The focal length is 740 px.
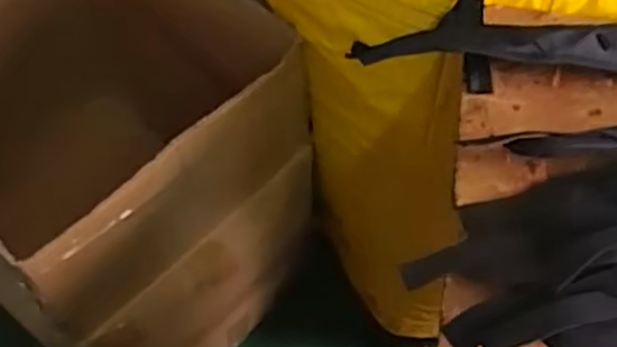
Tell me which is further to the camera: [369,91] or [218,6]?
[218,6]

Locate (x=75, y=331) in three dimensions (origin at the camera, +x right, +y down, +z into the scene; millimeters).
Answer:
(-264, 180, 836)

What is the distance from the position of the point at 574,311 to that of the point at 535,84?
243 millimetres

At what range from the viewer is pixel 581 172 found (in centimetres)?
54.6

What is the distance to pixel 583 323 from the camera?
0.42 m

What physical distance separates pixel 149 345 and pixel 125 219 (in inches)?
9.85

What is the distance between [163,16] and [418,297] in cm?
59.8

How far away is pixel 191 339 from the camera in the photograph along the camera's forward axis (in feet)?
3.25

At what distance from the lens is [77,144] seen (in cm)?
142.6

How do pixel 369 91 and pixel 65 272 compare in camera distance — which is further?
pixel 369 91

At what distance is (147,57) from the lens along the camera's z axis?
1288mm

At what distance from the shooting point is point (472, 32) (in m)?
0.63

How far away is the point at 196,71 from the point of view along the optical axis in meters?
1.29

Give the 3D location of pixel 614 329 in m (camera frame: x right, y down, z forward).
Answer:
(0.178, 0.091, 0.423)

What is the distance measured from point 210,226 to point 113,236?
0.15m

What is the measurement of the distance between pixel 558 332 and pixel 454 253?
0.10 meters

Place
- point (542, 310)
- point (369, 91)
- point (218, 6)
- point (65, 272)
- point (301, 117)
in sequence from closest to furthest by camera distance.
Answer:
1. point (542, 310)
2. point (65, 272)
3. point (369, 91)
4. point (301, 117)
5. point (218, 6)

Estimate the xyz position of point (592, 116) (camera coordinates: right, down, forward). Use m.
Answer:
(0.226, -0.045, 0.589)

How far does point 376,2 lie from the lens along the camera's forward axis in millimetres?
711

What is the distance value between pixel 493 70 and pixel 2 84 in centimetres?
100.6

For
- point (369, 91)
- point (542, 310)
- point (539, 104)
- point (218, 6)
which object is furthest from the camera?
point (218, 6)

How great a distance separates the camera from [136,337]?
35.26 inches
